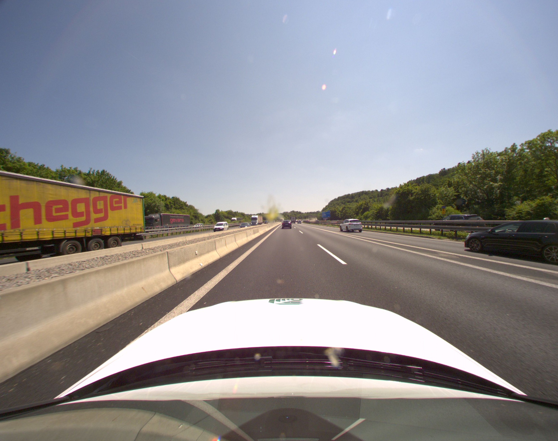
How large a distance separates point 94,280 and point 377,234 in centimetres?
2253

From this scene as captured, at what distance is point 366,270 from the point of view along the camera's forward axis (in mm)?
6337

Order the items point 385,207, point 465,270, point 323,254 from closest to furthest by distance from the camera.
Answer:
1. point 465,270
2. point 323,254
3. point 385,207

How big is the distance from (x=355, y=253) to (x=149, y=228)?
1645 cm

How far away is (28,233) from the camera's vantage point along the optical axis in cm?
916

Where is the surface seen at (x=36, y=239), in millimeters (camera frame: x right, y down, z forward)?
(-11126, 892, 9443)

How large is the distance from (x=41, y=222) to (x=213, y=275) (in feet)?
33.0

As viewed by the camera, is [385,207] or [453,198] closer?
[453,198]

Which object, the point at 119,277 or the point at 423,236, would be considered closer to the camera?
the point at 119,277

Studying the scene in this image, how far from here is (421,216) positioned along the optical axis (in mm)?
43587

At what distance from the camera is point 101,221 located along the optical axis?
12797 millimetres

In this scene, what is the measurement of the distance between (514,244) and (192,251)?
11723mm

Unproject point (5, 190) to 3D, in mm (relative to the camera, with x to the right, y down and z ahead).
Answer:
(-11299, -1136, 8500)

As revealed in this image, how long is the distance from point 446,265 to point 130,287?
8659 millimetres

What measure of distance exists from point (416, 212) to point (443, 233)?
107 feet

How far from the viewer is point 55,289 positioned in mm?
2693

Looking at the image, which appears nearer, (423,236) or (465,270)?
(465,270)

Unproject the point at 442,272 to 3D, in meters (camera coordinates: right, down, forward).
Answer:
(4.52, 1.48, 5.90)

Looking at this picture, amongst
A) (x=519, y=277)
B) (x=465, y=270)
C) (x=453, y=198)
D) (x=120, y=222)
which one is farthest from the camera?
(x=453, y=198)

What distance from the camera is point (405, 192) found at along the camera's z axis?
49189 millimetres

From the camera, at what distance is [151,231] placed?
1769 cm

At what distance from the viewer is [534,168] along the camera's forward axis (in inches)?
1984

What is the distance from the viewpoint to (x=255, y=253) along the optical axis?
9.96 meters
